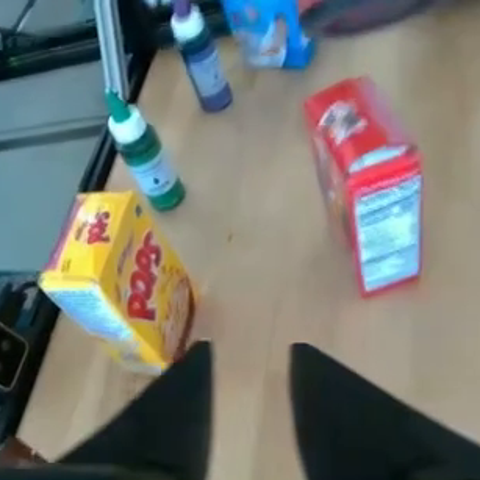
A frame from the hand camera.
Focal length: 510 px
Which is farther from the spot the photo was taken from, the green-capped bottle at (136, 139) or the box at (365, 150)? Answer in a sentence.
Measured from the camera, the farther of the green-capped bottle at (136, 139) and the box at (365, 150) is the green-capped bottle.

